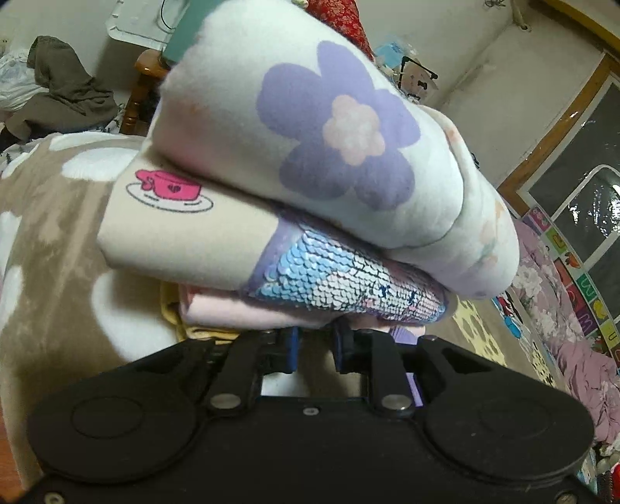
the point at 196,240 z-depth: 6.9cm.
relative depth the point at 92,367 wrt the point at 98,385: 3.3cm.
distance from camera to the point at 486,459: 3.6cm.
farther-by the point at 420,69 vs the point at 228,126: 124.8cm.
